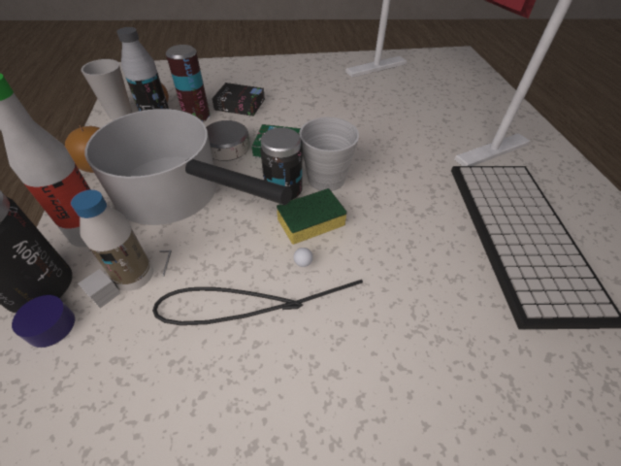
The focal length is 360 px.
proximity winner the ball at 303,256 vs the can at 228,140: The ball.
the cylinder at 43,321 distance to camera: 41cm.
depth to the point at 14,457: 34cm.
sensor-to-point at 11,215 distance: 38cm.
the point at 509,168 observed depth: 62cm.
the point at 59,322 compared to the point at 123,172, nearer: The point at 59,322.
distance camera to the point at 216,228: 54cm.
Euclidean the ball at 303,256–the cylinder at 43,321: 31cm.
